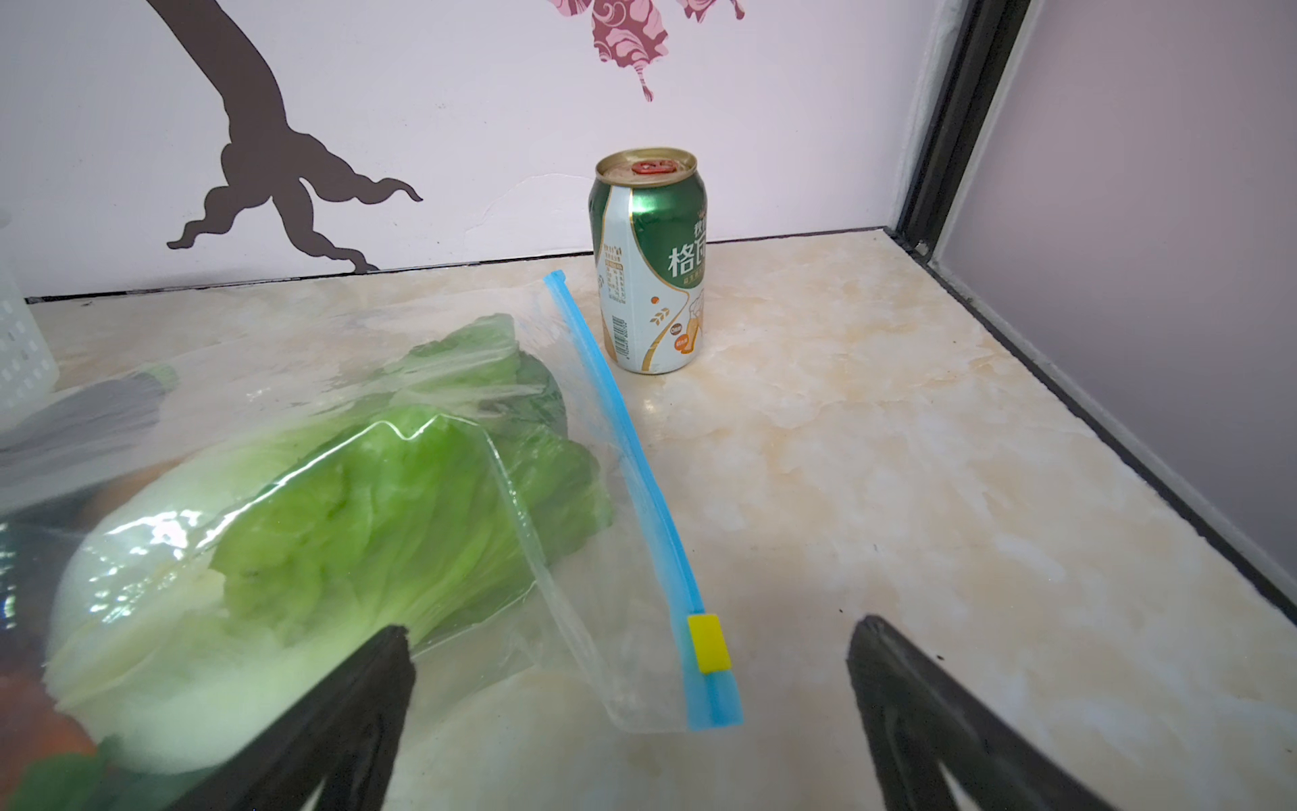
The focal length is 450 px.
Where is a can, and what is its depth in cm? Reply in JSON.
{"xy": [646, 195], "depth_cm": 22.5}
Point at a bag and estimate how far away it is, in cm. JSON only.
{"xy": [272, 497], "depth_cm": 13.3}
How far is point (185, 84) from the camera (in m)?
0.380
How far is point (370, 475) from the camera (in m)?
0.143
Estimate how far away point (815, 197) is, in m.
0.456
